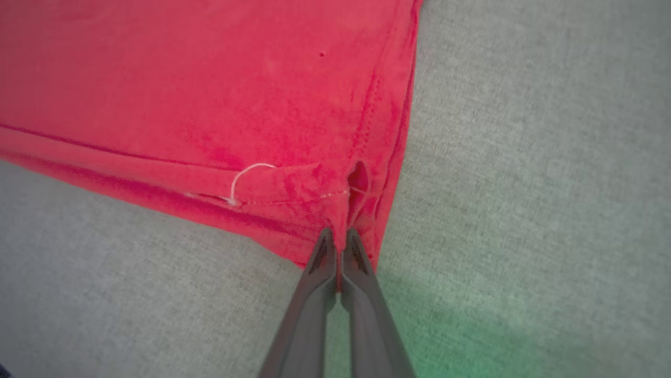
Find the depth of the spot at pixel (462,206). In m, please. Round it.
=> Around 0.10 meters.
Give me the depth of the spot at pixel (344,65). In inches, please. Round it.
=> Somewhere near 5 inches.
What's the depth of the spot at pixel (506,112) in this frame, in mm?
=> I'd estimate 111 millimeters.
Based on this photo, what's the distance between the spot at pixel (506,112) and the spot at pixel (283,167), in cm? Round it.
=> Close to 10 centimeters.
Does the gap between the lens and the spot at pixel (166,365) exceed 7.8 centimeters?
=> yes
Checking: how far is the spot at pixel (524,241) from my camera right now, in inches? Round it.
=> Roughly 4 inches from the viewpoint.
